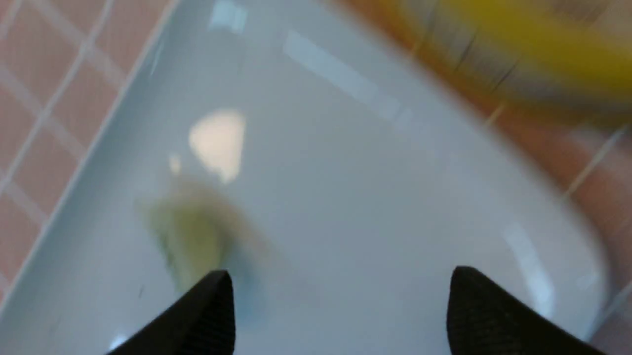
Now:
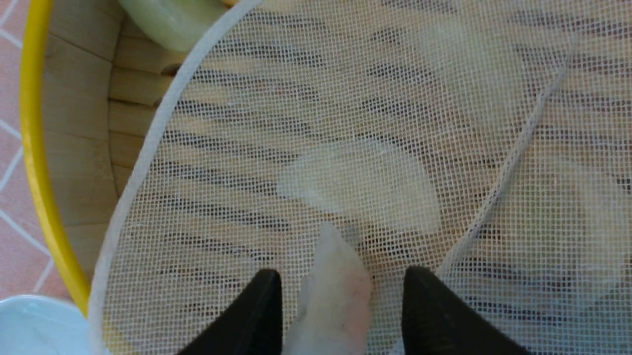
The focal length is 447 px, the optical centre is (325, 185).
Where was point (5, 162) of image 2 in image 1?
out of view
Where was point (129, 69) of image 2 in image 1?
out of view
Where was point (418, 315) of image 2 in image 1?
on the gripper
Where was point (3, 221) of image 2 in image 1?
out of view
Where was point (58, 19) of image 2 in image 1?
out of view
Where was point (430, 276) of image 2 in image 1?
on the gripper
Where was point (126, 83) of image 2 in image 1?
out of view
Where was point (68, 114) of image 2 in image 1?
out of view
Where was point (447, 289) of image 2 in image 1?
on the gripper
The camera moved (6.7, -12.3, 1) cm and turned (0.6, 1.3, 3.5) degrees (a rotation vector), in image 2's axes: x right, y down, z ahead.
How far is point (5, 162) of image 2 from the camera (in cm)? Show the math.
Same point in image 1: out of view, so can't triangulate
Estimated depth ≈ 23.1 cm
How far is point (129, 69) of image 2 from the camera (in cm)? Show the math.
Same point in image 1: out of view, so can't triangulate
Estimated depth ≈ 19.0 cm
